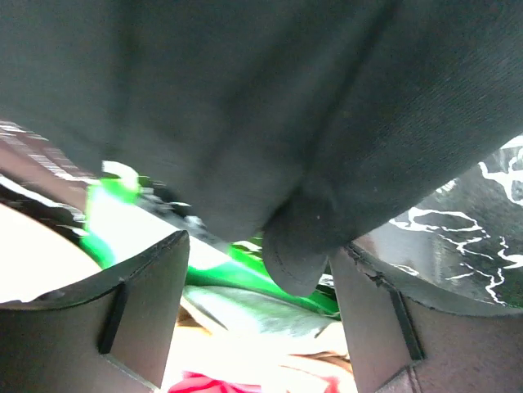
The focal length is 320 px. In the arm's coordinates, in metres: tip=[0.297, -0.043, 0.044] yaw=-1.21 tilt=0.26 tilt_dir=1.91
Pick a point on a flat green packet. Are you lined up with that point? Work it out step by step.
Flat green packet: at (245, 262)
Where the gripper would land: (271, 201)
Error right in the image: about -0.017 m
Error up in the image: about -0.073 m
Image right, in the arm's axes = (cos(yaw), sin(yaw)) = (cos(-1.21), sin(-1.21)) = (0.353, -0.936)
Image up, in the arm's axes = (-sin(yaw), cos(yaw)) = (0.936, 0.353)
Move = error right * image right + error up * image up = -0.017 * (0.353, -0.936) + (-0.073) * (0.936, 0.353) = (-0.074, -0.010) m
Target = tip + move = (0.297, -0.043) + (-0.074, -0.010) = (0.223, -0.053) m
Length of the move = sqrt((-0.074)^2 + (-0.010)^2) = 0.075 m
Lined up (within 0.02 m)? 0.075 >= 0.02, so no
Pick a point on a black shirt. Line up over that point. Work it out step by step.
Black shirt: at (305, 250)
Where the gripper would land: (271, 201)
Error right in the image: about 0.022 m
Error up in the image: about -0.010 m
Image right, in the arm's axes = (cos(yaw), sin(yaw)) = (cos(-1.21), sin(-1.21)) = (0.353, -0.936)
Image up, in the arm's axes = (-sin(yaw), cos(yaw)) = (0.936, 0.353)
Move = error right * image right + error up * image up = 0.022 * (0.353, -0.936) + (-0.010) * (0.936, 0.353) = (-0.002, -0.024) m
Target = tip + move = (0.297, -0.043) + (-0.002, -0.024) = (0.295, -0.067) m
Length of the move = sqrt((-0.002)^2 + (-0.024)^2) = 0.024 m
Already lined up (within 0.02 m)? 0.024 >= 0.02, so no
